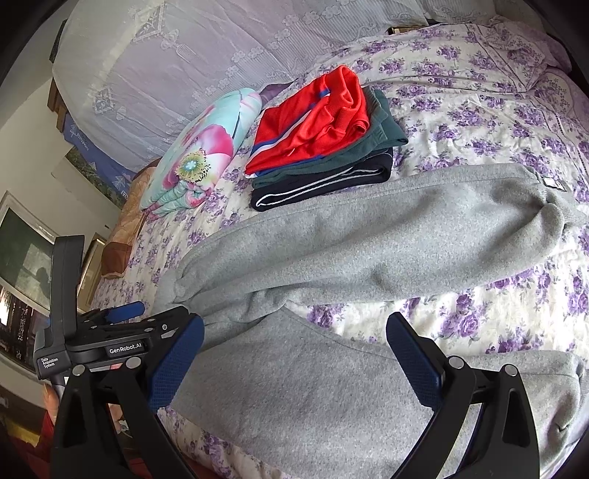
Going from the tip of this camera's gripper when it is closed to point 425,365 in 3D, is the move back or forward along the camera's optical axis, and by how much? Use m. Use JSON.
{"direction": "back", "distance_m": 0.062}

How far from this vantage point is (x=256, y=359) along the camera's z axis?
0.775 feet

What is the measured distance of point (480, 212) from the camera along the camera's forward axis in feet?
0.66

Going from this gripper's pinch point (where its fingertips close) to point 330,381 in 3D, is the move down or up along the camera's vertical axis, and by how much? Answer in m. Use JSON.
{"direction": "down", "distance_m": 0.089}

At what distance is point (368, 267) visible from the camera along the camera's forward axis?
0.23 m

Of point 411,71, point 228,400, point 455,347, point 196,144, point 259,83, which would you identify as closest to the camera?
point 455,347

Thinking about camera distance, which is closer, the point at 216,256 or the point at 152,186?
the point at 216,256

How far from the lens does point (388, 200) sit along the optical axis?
26.2 centimetres

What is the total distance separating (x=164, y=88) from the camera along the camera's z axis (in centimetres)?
59.5

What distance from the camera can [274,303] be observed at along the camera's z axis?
0.894ft

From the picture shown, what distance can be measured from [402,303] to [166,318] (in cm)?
23.0

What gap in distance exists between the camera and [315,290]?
0.25m

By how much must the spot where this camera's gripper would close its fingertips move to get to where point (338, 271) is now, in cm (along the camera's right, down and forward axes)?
(4.3, -1.5, 10.6)

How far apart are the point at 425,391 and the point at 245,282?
0.25m

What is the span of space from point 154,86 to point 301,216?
0.85 metres

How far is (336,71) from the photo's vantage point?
263 millimetres

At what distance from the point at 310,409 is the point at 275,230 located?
9.61 inches

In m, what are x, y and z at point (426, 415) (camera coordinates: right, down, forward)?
(0.115, 0.145, 0.136)

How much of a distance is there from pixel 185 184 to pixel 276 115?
284 millimetres

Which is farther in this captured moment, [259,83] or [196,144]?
[259,83]

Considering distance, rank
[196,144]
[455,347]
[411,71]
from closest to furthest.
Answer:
[455,347] → [411,71] → [196,144]

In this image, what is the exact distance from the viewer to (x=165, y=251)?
52.8 cm

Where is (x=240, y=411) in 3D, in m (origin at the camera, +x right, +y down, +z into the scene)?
(-0.059, 0.171, 0.194)

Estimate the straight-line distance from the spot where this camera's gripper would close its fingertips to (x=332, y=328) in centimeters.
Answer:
12.4

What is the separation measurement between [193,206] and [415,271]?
1.742 feet

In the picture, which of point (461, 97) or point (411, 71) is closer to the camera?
point (461, 97)

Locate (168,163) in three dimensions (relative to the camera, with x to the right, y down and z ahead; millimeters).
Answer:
(-426, -293, 631)
